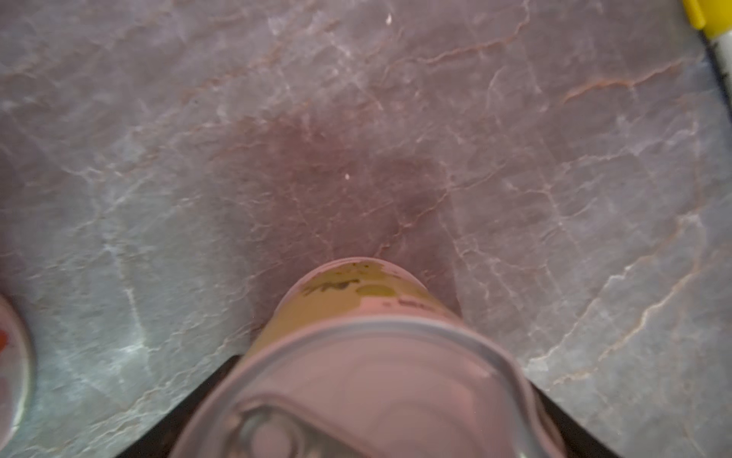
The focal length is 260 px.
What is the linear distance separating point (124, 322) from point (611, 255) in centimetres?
20.3

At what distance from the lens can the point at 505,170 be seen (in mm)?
109

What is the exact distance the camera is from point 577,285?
11.2 cm

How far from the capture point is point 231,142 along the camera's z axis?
0.331 feet

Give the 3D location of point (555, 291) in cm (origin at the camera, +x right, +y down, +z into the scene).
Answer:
(8.4, 2.7, 11.1)

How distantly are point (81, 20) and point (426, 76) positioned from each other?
0.134 m

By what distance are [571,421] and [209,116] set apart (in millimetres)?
143

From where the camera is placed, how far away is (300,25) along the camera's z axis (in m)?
0.103

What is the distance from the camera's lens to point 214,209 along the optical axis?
0.330 ft

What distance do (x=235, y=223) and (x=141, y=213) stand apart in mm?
35

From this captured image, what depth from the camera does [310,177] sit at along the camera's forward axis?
0.103m

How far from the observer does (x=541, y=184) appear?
0.362 feet

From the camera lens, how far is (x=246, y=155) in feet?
0.333

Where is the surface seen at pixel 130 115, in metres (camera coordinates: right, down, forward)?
(-0.088, -0.039, 0.098)

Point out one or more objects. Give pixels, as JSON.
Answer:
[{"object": "green can", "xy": [357, 301]}]
